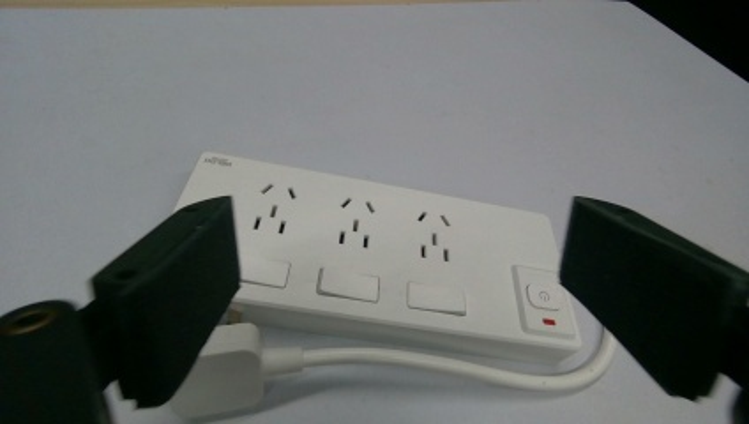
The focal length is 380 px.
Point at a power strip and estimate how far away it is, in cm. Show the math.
Pixel: (380, 262)
Endpoints: (367, 338), (395, 188)
Apparent span = √((395 - 367)² + (338 - 188)²) = 153 px
True span ≈ 8.7 cm
Distance = focal length × true span / apparent span = 380 × 8.7 / 153 = 21.6 cm
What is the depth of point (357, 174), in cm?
26.5
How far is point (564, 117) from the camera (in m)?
0.357
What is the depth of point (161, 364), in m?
0.067
